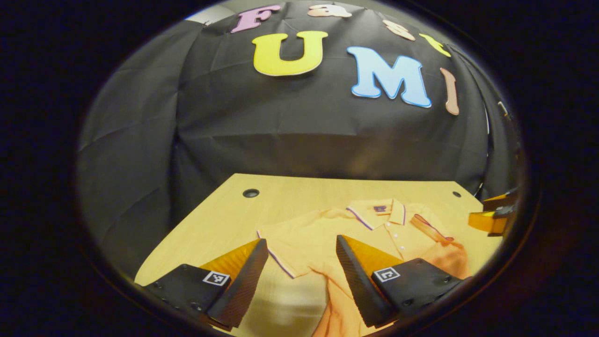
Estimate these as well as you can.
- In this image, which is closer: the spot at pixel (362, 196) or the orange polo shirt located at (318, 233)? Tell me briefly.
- It's the orange polo shirt located at (318, 233).
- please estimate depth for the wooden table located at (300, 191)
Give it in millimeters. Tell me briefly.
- Roughly 497 millimetres from the viewpoint.
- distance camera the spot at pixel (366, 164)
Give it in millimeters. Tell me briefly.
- It's roughly 569 millimetres from the lens.
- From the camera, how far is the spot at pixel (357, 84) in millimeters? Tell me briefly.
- Looks like 434 millimetres.
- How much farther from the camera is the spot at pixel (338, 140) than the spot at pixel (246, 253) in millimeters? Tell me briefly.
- It's 439 millimetres farther away.
